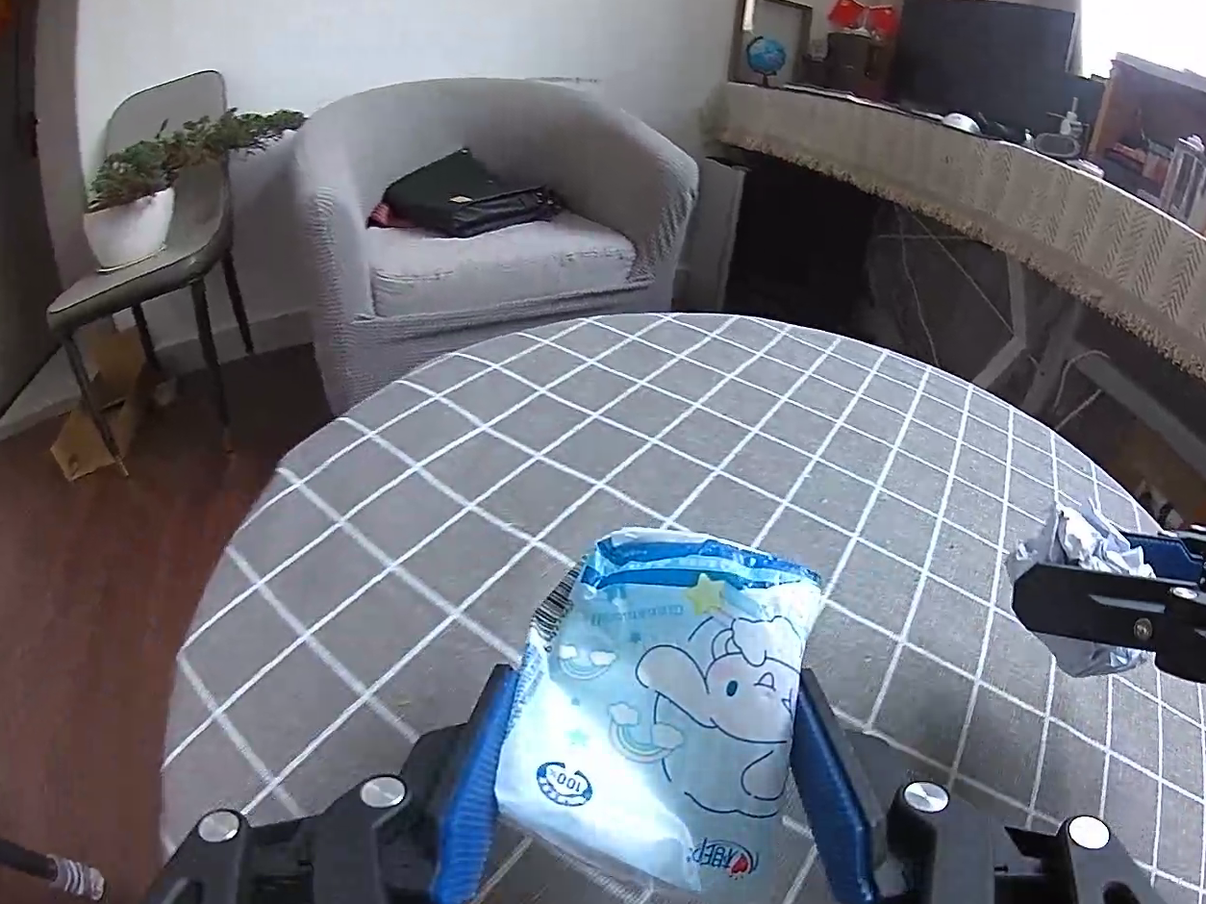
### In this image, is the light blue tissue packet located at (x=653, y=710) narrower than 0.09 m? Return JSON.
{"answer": true}

